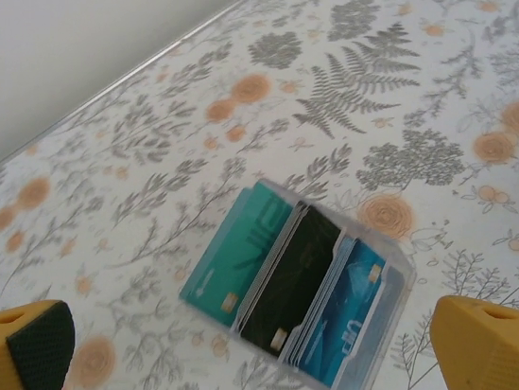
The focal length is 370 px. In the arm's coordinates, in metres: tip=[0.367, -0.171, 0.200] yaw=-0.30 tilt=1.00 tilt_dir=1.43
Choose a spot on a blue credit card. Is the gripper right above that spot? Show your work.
Blue credit card: pixel (332, 341)
Going straight down, the gripper lands at: (314, 363)
Offset right in the picture ≈ 0.011 m
Offset up in the picture ≈ 0.012 m
Picture right, in the arm's axes = (cos(yaw), sin(yaw)) = (cos(-0.30), sin(-0.30)) = (0.955, -0.296)
Picture up, in the arm's axes = (-sin(yaw), cos(yaw)) = (0.296, 0.955)
Move = offset right × picture right + offset up × picture up = 0.011 × (0.955, -0.296) + 0.012 × (0.296, 0.955) = (0.014, 0.008) m
Goal = tip + move = (0.367, -0.171) + (0.014, 0.008) = (0.381, -0.163) m
Distance to move = √(0.014² + 0.008²) = 0.016 m
Lined up (within 0.02 m)? 0.016 < 0.02, so yes
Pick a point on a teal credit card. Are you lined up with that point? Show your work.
Teal credit card: pixel (218, 284)
Going straight down, the gripper lands at: (314, 363)
Offset right in the picture ≈ -0.054 m
Offset up in the picture ≈ 0.046 m
Picture right, in the arm's axes = (cos(yaw), sin(yaw)) = (cos(-0.30), sin(-0.30)) = (0.955, -0.296)
Picture up, in the arm's axes = (-sin(yaw), cos(yaw)) = (0.296, 0.955)
Move = offset right × picture right + offset up × picture up = -0.054 × (0.955, -0.296) + 0.046 × (0.296, 0.955) = (-0.038, 0.060) m
Goal = tip + move = (0.367, -0.171) + (-0.038, 0.060) = (0.329, -0.111) m
Distance to move = √((-0.038)² + 0.060²) = 0.071 m
Lined up (within 0.02 m)? 0.071 ≥ 0.02, so no
